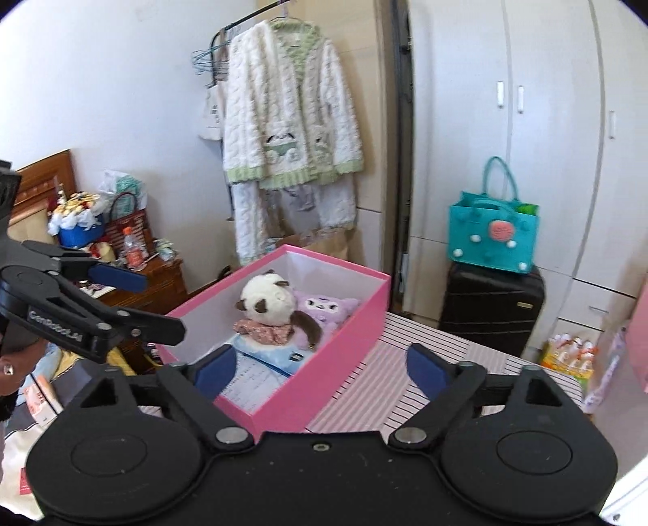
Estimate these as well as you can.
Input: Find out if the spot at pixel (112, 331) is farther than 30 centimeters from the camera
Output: nope
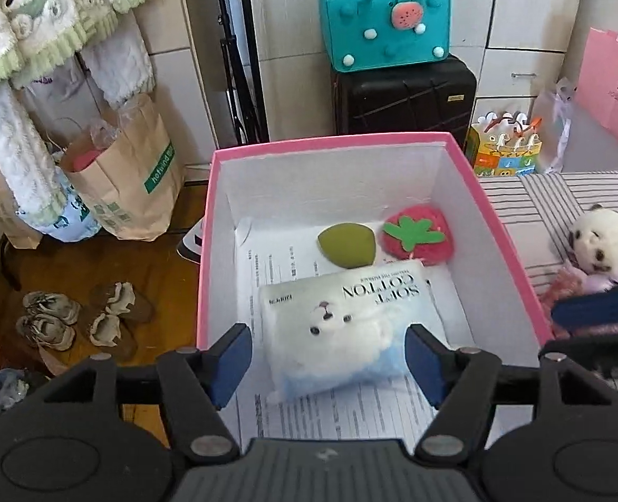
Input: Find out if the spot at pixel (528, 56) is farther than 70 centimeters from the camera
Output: yep
